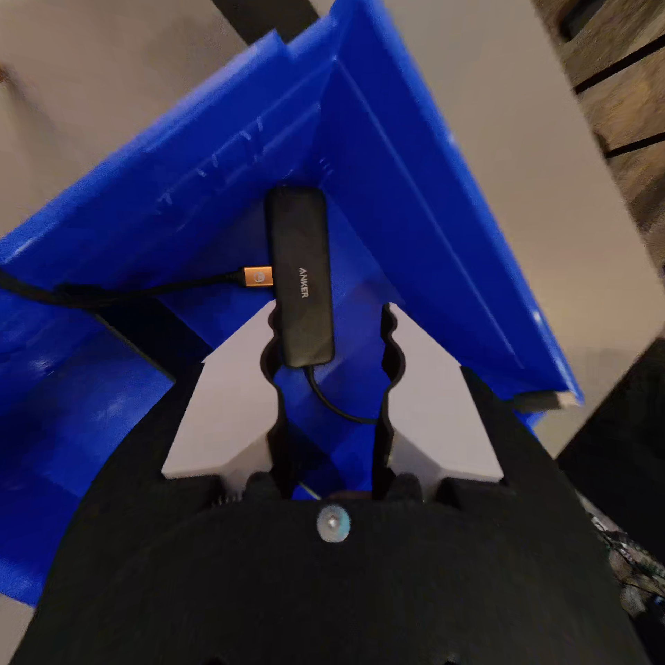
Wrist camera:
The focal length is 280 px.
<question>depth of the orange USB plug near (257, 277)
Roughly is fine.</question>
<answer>That's 7 inches.</answer>
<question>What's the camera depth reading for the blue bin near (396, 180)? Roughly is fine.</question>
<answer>Its depth is about 5 inches.</answer>
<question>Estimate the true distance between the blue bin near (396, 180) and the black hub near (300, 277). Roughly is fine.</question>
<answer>approx 3 inches</answer>
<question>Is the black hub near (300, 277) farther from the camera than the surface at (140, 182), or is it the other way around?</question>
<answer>The more distant is the black hub near (300, 277).</answer>
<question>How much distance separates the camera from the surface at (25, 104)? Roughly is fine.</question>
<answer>Around 6 inches.</answer>
